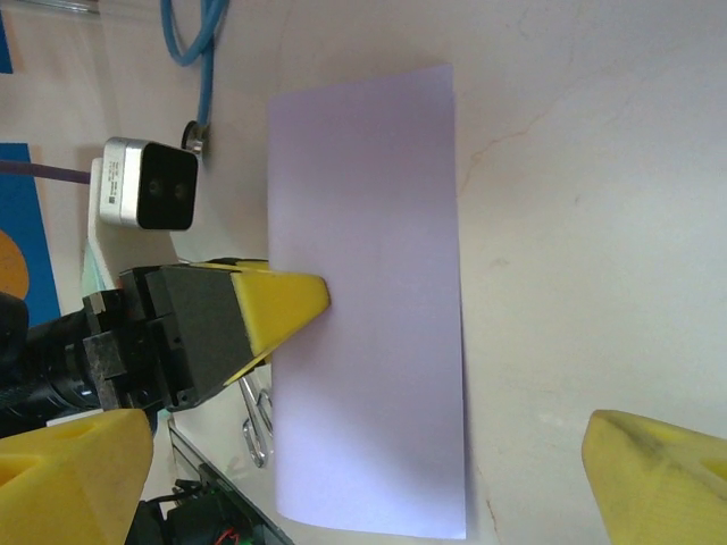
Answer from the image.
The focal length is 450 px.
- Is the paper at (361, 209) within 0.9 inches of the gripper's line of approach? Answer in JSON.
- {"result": true}
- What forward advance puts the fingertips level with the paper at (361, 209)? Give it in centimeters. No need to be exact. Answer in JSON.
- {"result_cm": 12}
